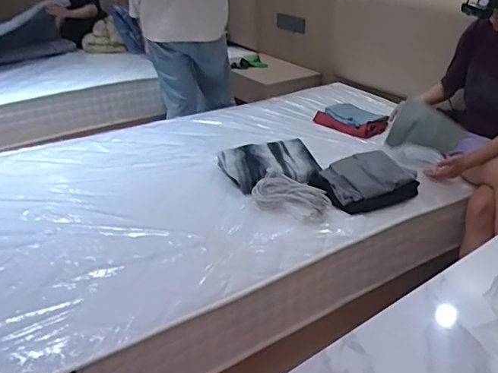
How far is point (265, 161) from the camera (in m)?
1.60
